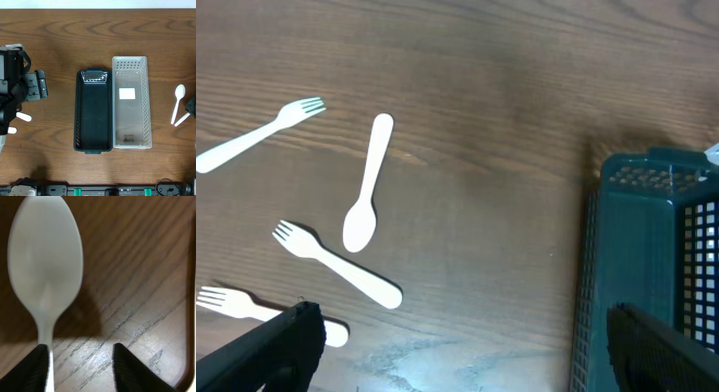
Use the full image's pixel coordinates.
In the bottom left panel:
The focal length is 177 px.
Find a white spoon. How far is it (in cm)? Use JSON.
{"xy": [45, 261], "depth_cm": 10.2}
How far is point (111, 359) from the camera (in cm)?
11.5
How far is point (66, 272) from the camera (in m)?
0.10
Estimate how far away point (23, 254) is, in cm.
10.1
